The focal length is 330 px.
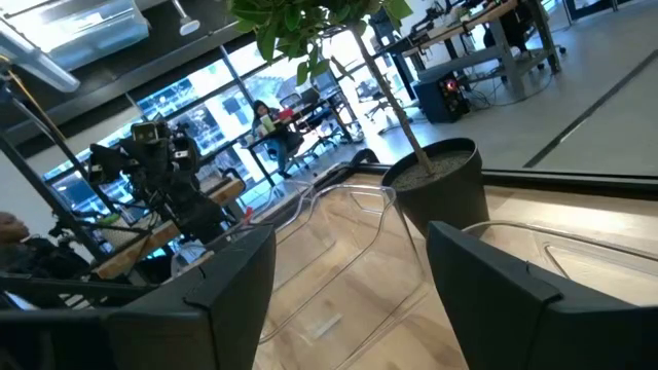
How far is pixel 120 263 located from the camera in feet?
5.067

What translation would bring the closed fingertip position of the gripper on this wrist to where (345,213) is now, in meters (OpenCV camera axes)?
(0.026, 0.042, 0.546)

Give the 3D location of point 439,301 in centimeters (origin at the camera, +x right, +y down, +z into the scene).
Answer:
(11.3, 12.0, 33.5)

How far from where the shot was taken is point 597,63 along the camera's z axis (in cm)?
293.8

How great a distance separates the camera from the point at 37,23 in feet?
9.914

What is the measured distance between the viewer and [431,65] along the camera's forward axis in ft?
12.730

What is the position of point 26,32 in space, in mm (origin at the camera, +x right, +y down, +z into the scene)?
(-2763, -1376, 3044)

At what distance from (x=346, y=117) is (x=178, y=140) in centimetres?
431.2

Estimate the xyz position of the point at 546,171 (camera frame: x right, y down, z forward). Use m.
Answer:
(0.272, -0.014, 0.412)

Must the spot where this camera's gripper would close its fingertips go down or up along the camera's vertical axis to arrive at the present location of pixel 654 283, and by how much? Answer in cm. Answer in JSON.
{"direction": "down", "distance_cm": 5.6}

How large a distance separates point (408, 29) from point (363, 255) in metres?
3.845

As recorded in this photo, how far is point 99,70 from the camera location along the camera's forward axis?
4083 millimetres

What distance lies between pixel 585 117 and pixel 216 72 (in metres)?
4.098

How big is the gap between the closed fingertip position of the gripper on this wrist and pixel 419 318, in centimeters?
26.1

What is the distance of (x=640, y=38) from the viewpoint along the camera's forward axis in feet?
9.618

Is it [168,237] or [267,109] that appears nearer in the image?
[168,237]

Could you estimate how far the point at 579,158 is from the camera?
1874 mm

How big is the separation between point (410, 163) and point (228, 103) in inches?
176.47

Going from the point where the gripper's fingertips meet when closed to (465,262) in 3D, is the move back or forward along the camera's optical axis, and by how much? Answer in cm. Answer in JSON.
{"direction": "back", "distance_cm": 2.8}

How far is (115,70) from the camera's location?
4137 millimetres

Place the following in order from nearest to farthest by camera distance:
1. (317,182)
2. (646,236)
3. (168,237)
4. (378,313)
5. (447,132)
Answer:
(646,236), (378,313), (317,182), (168,237), (447,132)

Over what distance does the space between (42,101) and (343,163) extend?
4.704 metres

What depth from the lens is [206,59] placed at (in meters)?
4.453

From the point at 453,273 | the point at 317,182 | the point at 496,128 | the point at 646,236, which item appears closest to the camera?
the point at 453,273

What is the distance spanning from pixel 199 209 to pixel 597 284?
0.640 meters

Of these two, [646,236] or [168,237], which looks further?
[168,237]
